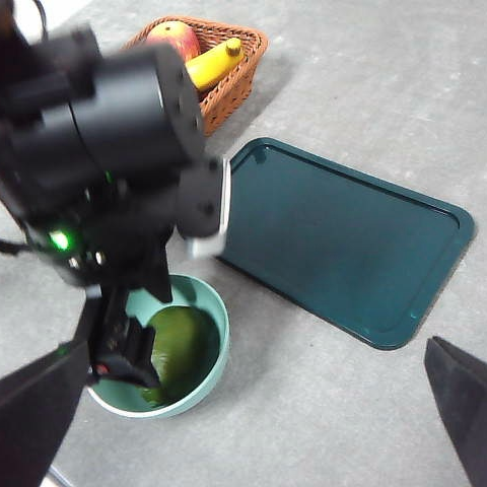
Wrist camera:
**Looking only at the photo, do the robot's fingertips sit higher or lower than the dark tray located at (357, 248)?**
lower

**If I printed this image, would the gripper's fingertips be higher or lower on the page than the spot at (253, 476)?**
higher

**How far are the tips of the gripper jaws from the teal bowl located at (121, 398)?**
265 mm

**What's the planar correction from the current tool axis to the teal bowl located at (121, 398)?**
104 mm to the left; 165 mm down

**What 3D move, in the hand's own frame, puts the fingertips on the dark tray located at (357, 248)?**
95 mm to the right; 90 mm down; 298 mm forward

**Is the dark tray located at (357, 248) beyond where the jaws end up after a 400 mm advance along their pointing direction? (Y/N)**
N

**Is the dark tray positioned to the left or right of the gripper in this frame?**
right

